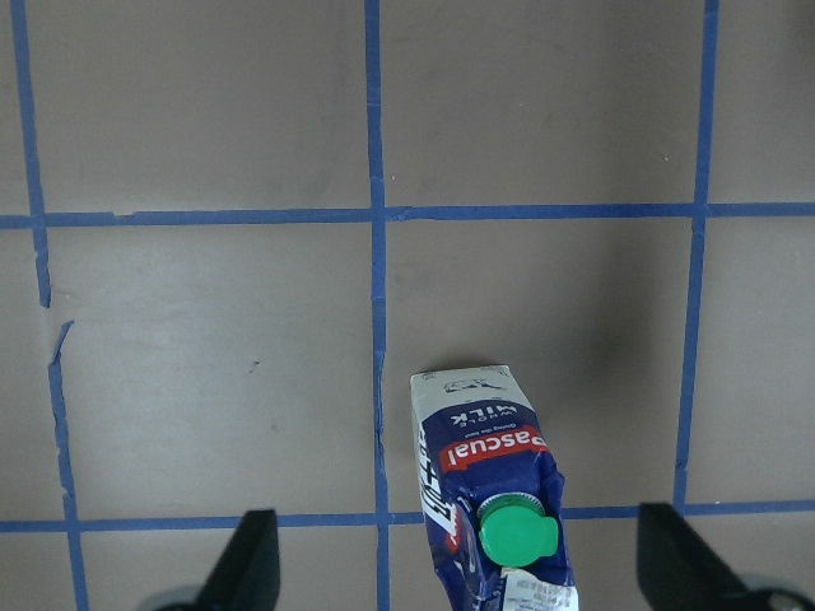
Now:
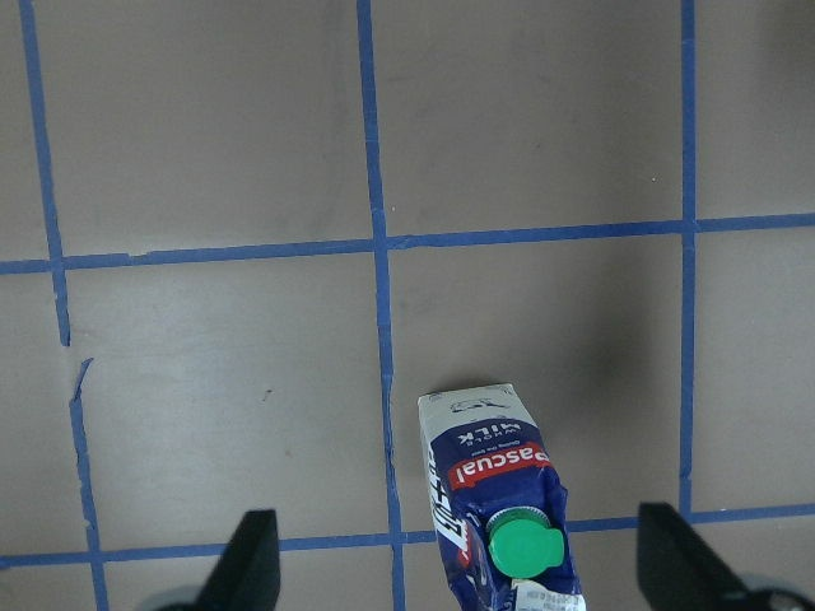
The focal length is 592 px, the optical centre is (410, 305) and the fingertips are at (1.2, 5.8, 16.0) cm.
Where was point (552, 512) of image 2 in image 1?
[547, 499]
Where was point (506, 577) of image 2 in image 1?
[495, 565]
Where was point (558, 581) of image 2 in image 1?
[550, 571]
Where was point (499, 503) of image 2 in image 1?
[492, 488]
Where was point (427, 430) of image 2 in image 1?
[418, 410]
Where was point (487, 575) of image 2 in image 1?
[475, 563]
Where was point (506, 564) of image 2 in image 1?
[497, 551]
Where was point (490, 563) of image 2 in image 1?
[480, 550]
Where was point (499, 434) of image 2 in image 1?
[495, 416]
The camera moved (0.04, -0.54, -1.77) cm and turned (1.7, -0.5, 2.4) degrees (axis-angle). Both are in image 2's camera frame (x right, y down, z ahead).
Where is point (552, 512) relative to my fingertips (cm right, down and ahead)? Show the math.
Match in image 1: (547, 499)
Lens distortion: small
With the camera's turn undone = (547, 499) rotated by (-1.7, 0.5, -2.4) degrees = (562, 513)
Parallax in x = 562 - 552 = 10 px
Pixels from centre = 562 - 410 = 152 px
Depth = (focal length * move right - pixels from centre * move ahead) / parallax = (592 * 0.04 - 152 * (-1.77)) / 10 = (23.68 - (-269.04)) / 10 = 292.72 / 10 = 29.3 cm
Right of the camera = (x - centre x) * depth / focal length = (552 - 410) * 29.3 / 592 = 7.0 cm
Down from the camera = (y - centre y) * depth / focal length = (512 - 305) * 29.3 / 592 = 10.2 cm
From the fingertips = (right, down, depth) - fingertips = (7.0, 10.2, 29.3) - (1.2, 5.8, 16.0) = (5.8, 4.4, 13.3) cm
Between the fingers? no
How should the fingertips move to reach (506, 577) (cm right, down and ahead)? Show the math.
Match in image 1: (495, 565)
Lens distortion: small
With the camera's turn undone = (495, 565) rotated by (-1.7, 0.5, -2.4) degrees = (513, 583)
Parallax in x = 513 - 506 = 7 px, too small to triangulate
Depth by eye ≈ 29.0 cm
Right of the camera = (x - centre x) * depth / focal length = (506 - 410) * 29.0 / 592 = 4.7 cm
Down from the camera = (y - centre y) * depth / focal length = (577 - 305) * 29.0 / 592 = 13.3 cm
From the fingertips = (right, down, depth) - fingertips = (4.7, 13.3, 29.0) - (1.2, 5.8, 16.0) = (3.5, 7.5, 13.0) cm
Between the fingers? no
